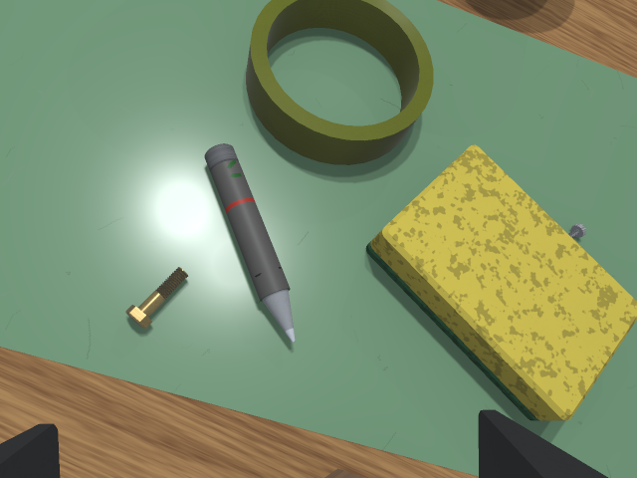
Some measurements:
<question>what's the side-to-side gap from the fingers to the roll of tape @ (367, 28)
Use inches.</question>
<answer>1.5 inches to the right</answer>
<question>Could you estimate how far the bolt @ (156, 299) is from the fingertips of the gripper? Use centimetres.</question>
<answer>about 11.8 centimetres</answer>
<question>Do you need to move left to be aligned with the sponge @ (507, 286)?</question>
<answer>nope</answer>
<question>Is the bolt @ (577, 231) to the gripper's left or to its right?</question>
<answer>right</answer>
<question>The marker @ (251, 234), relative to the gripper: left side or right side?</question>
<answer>left</answer>
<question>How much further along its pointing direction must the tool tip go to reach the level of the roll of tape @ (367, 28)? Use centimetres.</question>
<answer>about 17.7 centimetres</answer>
